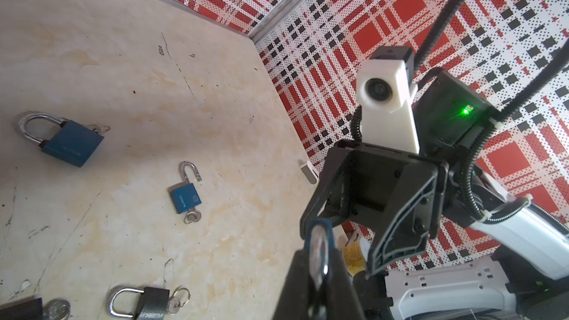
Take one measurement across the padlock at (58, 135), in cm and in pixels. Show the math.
True size ≈ 4.3 cm
Edge pixels: (50, 155), (65, 119)
Size in pixels = √((65 − 50)² + (155 − 119)²) = 39 px
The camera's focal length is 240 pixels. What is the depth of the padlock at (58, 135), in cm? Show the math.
Depth = focal length × true size ÷ size in pixels = 240 × 4.3 ÷ 39 = 26.5 cm
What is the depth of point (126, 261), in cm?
28.6
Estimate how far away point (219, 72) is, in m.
0.612
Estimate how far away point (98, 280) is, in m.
0.261
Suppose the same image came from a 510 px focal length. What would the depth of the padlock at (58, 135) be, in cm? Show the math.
Depth = focal length × true size ÷ size in pixels = 510 × 4.3 ÷ 39 = 56.2 cm
